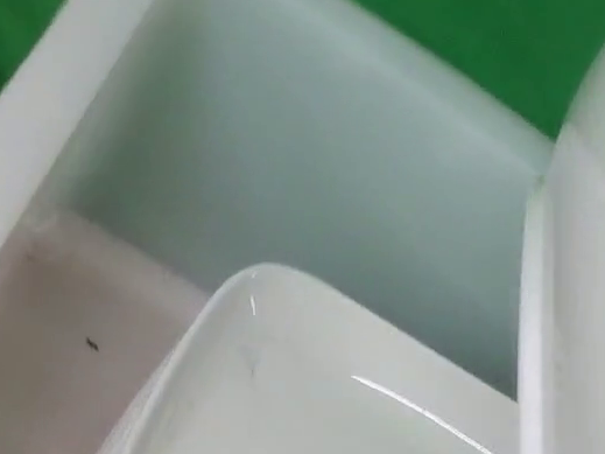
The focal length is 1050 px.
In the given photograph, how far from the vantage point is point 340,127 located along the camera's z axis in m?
0.354

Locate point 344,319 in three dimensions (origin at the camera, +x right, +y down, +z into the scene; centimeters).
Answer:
(1.5, 3.3, 38.0)

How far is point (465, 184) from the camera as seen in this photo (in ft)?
1.174

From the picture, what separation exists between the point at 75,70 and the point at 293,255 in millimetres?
136

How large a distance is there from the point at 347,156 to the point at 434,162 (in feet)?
0.097

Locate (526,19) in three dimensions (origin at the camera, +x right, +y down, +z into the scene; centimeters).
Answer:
(7.5, -7.0, 35.3)

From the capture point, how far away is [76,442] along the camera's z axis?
38.9 centimetres

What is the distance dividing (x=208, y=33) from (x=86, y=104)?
0.073 m

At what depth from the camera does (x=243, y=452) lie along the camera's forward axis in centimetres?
35.1

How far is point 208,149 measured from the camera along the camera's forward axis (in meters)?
0.374

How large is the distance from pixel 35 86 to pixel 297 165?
0.114 m

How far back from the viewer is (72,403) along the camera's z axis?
396mm

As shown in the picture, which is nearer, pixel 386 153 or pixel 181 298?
pixel 386 153

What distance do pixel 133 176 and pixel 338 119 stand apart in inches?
3.43

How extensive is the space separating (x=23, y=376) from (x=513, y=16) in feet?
0.711

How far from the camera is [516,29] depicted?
0.357 m

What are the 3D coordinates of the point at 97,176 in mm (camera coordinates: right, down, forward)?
(-76, -19, 394)

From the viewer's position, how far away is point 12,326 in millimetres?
395

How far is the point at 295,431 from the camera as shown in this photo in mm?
365

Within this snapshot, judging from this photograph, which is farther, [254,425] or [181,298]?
[181,298]
